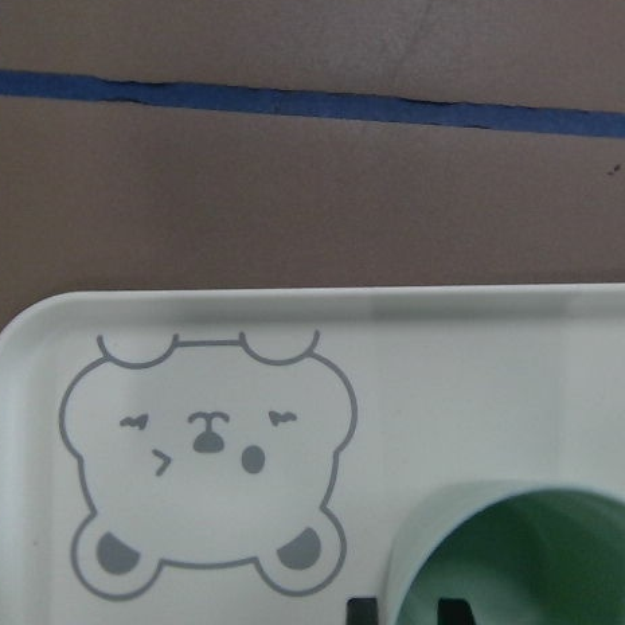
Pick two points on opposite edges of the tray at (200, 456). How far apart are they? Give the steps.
Actual span ≈ 10.5 cm
Edges: (373, 290), (375, 595)
Span in pixels = √((375 − 373)² + (595 − 290)²) = 305 px
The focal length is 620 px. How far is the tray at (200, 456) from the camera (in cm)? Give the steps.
Depth = focal length × actual span / span in pixels = 620 × 10.5 / 305 = 21.3 cm
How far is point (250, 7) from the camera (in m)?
0.235
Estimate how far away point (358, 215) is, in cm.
22.7
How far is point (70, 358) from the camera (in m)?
0.217
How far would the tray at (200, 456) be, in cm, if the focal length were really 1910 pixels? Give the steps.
Depth = focal length × actual span / span in pixels = 1910 × 10.5 / 305 = 65.8 cm
